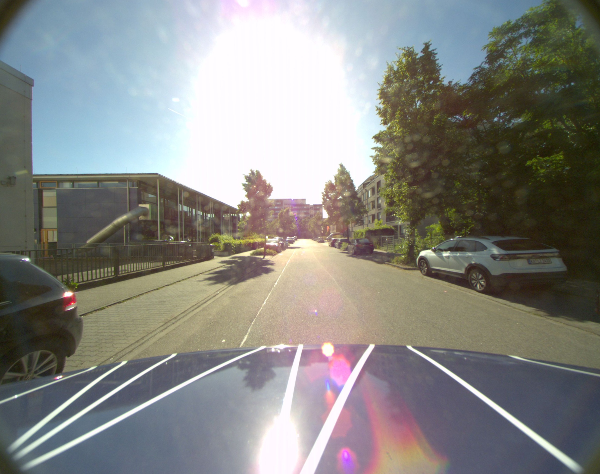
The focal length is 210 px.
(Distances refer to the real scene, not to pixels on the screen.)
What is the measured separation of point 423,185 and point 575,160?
431 centimetres

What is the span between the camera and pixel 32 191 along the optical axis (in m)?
8.92

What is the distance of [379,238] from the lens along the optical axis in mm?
27764

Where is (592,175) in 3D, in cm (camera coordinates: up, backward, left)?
(181, -596, -823)

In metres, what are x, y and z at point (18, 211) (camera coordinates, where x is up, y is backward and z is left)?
(1.11, -8.47, 11.36)

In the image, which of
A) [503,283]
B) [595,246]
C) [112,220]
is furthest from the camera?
[112,220]

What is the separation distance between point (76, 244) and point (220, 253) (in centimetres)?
1271

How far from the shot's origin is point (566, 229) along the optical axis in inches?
268

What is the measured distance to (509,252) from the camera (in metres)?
5.35

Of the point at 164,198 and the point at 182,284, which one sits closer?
the point at 182,284

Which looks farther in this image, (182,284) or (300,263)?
(300,263)

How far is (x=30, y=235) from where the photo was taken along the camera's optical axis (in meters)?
8.83

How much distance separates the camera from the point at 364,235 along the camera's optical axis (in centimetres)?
2811

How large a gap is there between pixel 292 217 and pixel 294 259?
26985mm

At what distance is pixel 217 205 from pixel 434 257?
32462mm

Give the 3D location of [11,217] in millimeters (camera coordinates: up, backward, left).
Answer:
(841, -8257, 11348)

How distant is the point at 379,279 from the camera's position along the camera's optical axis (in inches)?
335

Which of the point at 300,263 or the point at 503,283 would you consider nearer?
the point at 503,283

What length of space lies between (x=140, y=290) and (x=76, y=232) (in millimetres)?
18898

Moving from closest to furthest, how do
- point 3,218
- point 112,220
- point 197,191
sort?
point 3,218 → point 112,220 → point 197,191

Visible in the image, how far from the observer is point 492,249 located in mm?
5568

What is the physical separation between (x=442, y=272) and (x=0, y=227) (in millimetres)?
16242

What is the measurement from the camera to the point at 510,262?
5.03 metres
